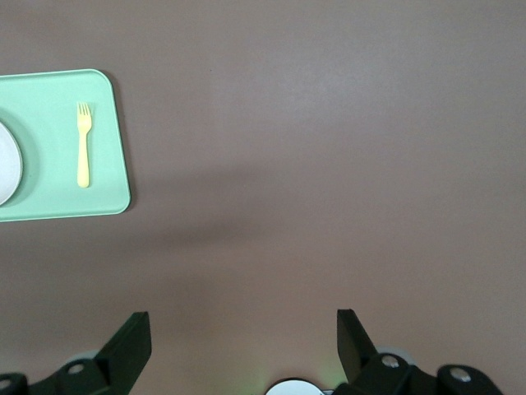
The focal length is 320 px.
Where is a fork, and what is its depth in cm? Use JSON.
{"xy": [83, 110], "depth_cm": 57.6}
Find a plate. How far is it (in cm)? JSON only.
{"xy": [10, 152], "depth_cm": 59.3}
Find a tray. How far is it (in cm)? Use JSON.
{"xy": [37, 102], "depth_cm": 57.6}
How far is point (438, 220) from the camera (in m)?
0.611
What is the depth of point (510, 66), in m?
0.544
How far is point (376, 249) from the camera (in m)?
0.628
